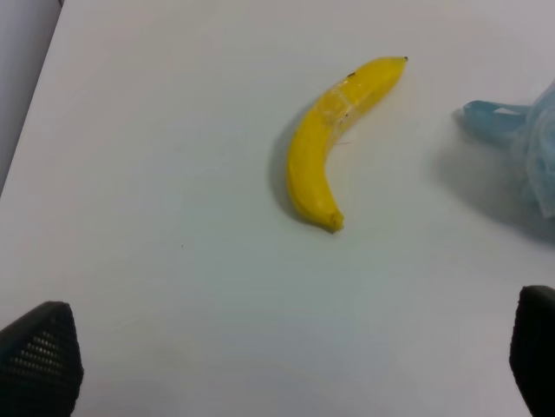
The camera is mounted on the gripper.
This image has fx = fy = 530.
Q1. Determine the left-right offset of the banana from the fingertips. Measure in cm. Positive means right.
A1. 6.2

Q2. Depth to the banana, please. Measure in cm.
A2. 44.1

